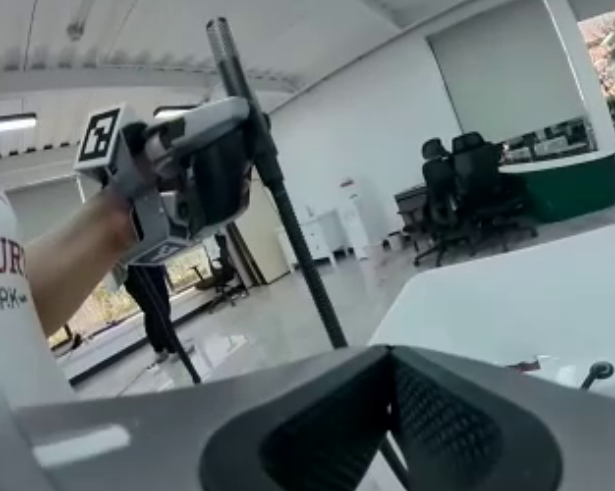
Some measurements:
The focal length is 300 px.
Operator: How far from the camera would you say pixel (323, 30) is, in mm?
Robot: 2939 mm.
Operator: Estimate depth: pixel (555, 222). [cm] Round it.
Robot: It's about 220 cm away.
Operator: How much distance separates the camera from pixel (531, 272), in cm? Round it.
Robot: I'd say 91 cm.
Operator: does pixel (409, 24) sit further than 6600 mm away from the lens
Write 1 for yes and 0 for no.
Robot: 0
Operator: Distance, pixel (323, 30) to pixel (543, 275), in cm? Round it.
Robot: It comes to 342 cm.
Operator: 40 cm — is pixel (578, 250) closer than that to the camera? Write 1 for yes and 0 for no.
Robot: 0
